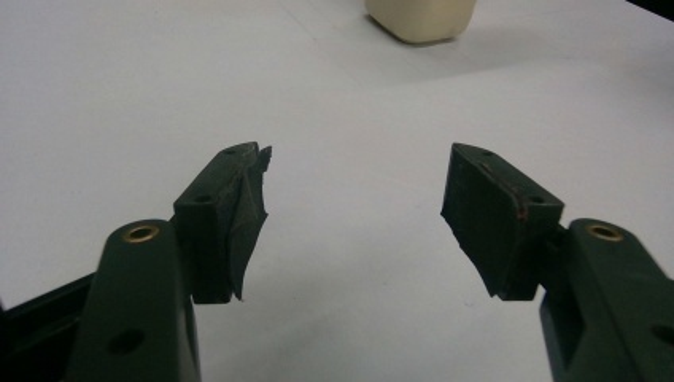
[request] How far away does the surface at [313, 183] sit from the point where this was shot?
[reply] 7.2 inches
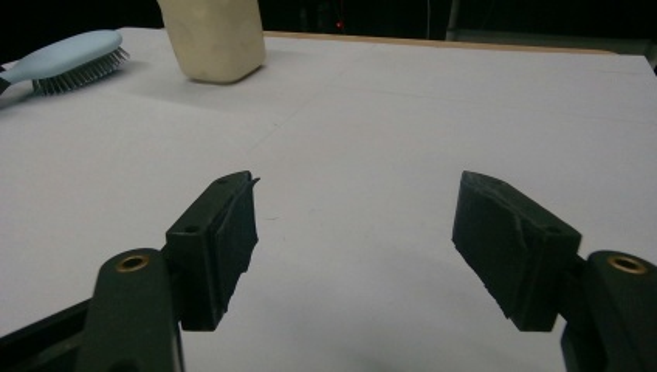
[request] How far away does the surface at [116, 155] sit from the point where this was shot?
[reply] 10.4 inches
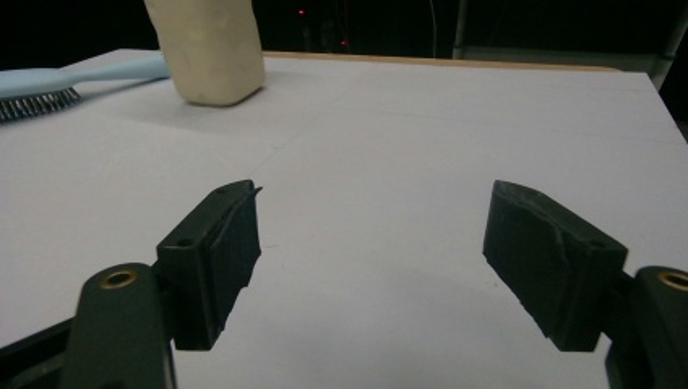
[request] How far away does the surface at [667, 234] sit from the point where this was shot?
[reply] 7.2 inches
